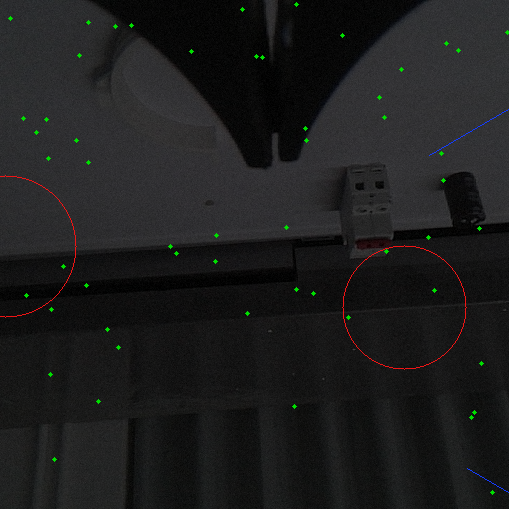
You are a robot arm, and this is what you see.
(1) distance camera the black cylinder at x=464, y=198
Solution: 48.7 cm
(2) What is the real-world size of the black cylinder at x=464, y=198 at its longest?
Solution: 5.4 cm
